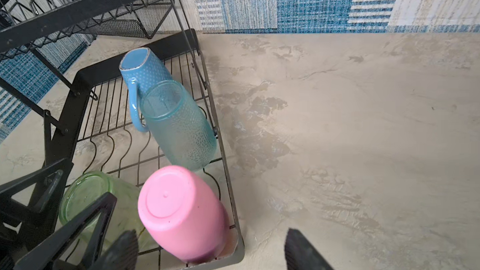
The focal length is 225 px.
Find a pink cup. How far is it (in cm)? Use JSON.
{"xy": [182, 214], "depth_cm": 20.1}
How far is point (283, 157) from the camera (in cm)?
33.8
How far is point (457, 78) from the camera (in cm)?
33.6
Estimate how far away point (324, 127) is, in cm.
34.7
